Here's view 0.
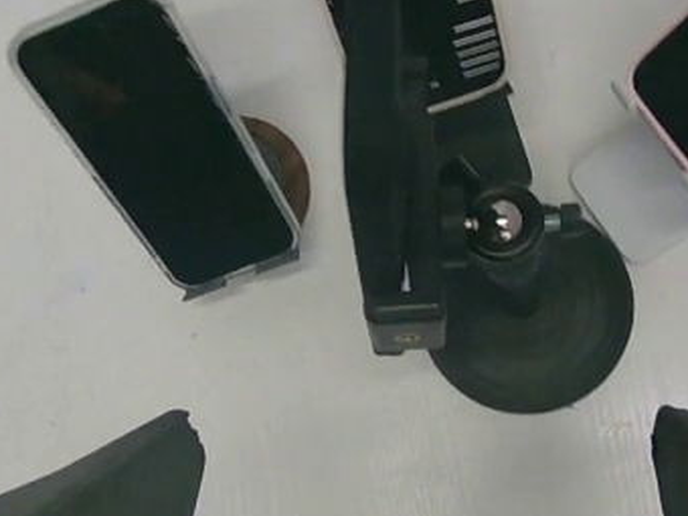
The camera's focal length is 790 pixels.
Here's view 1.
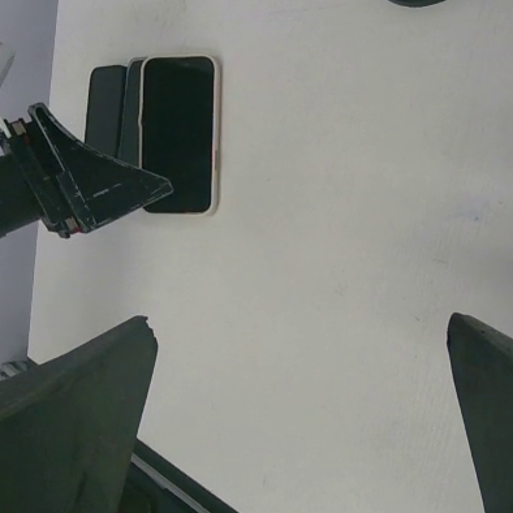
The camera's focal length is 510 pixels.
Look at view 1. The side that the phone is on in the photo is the left.
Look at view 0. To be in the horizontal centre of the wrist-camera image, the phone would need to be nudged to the right.
